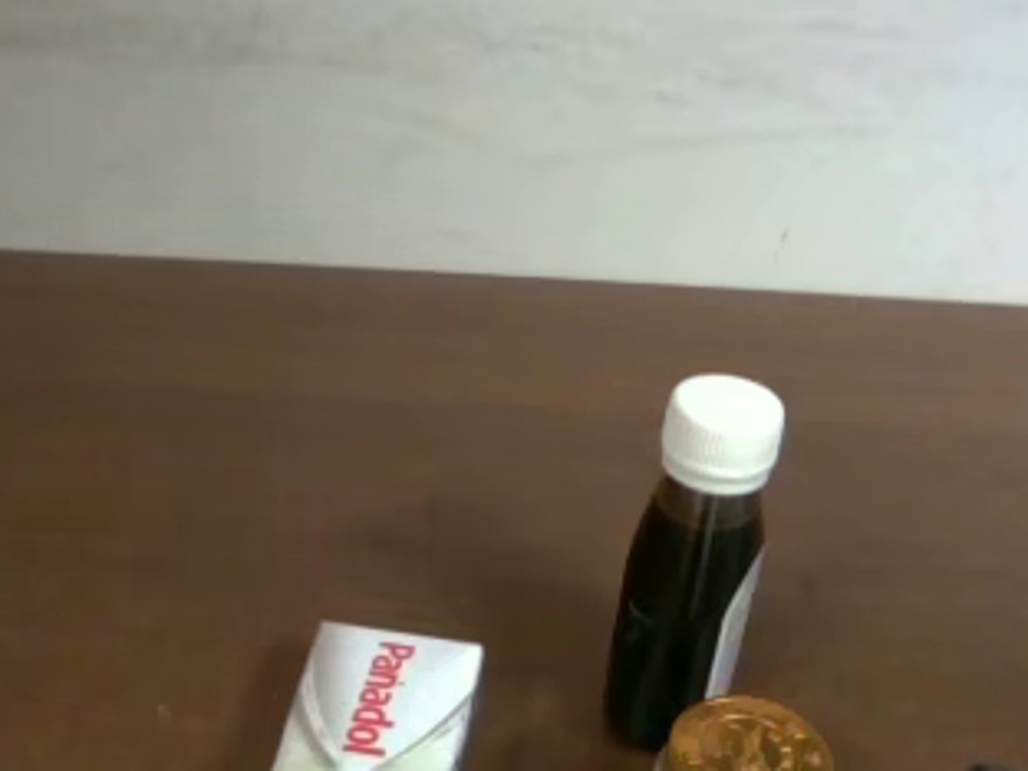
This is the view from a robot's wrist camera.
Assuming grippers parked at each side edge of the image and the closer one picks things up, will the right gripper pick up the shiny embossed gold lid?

yes

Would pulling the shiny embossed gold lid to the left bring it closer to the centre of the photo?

yes

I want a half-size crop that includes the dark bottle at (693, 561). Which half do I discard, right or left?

left

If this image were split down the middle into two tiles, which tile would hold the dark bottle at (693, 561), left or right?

right

